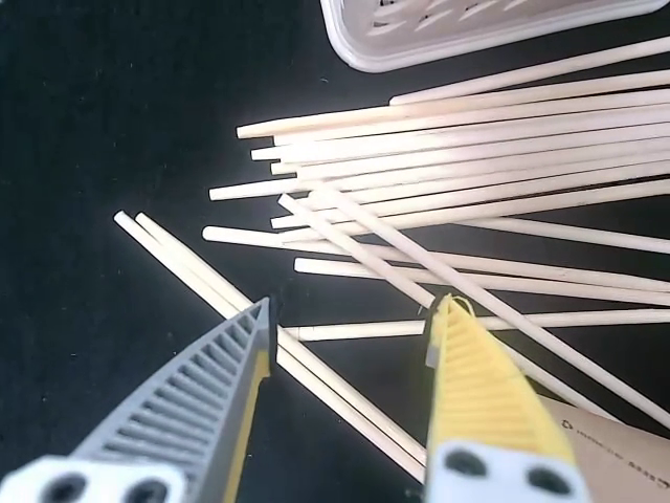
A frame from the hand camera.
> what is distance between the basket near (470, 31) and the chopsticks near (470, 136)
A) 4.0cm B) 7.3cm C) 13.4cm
A) 4.0cm
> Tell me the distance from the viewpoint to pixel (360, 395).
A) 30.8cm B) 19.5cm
B) 19.5cm
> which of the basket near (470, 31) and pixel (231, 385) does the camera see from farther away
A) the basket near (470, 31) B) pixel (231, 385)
A) the basket near (470, 31)
